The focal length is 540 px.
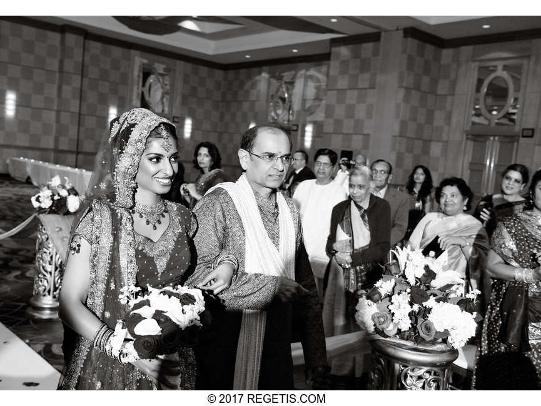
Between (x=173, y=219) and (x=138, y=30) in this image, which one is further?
(x=138, y=30)

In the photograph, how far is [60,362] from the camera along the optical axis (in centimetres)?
347

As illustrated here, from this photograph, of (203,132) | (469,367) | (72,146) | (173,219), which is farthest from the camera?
(203,132)

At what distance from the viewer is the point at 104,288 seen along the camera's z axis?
1.71 meters

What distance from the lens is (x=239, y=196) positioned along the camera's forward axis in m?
2.07

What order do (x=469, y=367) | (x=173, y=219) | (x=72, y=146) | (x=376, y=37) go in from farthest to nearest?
(x=72, y=146) > (x=376, y=37) > (x=469, y=367) > (x=173, y=219)

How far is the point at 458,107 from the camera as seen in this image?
11.6 m

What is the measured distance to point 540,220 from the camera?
2.72 m

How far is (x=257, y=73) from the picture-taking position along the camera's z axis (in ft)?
54.9

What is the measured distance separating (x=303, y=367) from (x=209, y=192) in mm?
1359

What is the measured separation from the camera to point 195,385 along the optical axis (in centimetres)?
191

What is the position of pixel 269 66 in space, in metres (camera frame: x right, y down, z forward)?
(-0.02, -4.13, 16.33)

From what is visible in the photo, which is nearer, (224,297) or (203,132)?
(224,297)

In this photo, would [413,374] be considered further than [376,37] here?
No

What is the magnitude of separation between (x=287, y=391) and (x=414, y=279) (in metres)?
0.69

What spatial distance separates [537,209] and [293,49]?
12.7 metres

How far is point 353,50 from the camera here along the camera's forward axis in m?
12.1

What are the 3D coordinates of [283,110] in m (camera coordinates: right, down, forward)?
(0.37, -2.75, 16.02)

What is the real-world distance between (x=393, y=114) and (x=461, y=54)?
2002mm

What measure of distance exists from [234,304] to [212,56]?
1560cm

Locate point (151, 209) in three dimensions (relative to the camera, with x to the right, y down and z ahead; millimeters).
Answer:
(-399, 21, 1807)

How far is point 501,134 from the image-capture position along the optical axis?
11012 millimetres

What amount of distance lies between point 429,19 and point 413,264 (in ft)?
30.5
